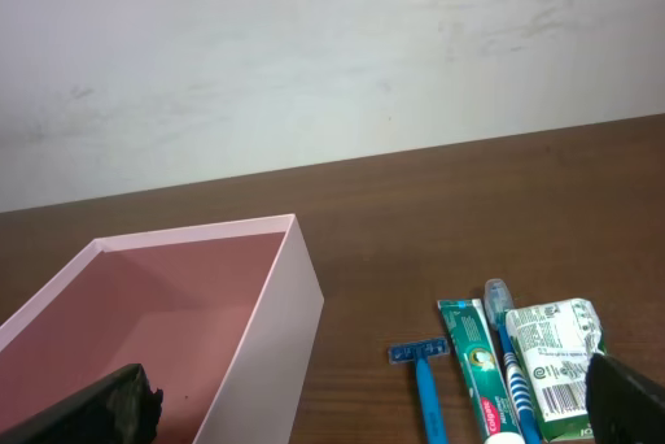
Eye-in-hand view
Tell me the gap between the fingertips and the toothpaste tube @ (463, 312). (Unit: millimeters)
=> roughly 237 mm
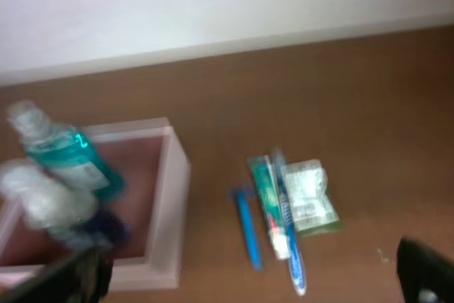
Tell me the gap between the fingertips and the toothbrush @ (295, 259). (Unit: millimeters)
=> roughly 265 mm
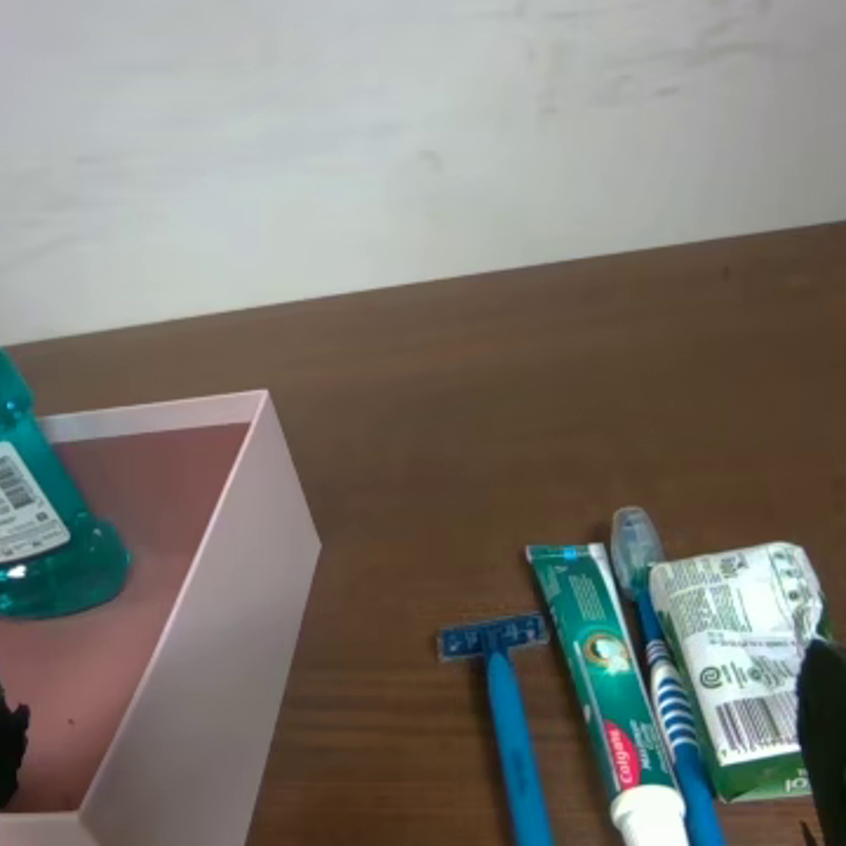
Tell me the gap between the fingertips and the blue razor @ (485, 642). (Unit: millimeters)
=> roughly 212 mm
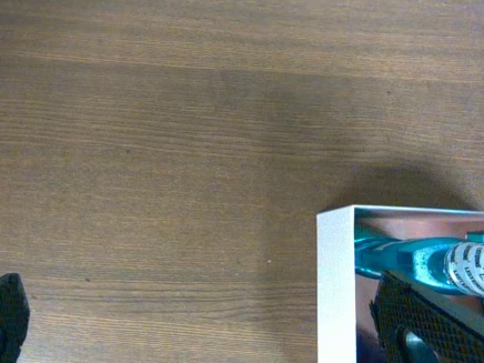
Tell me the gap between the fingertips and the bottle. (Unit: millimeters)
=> roughly 210 mm
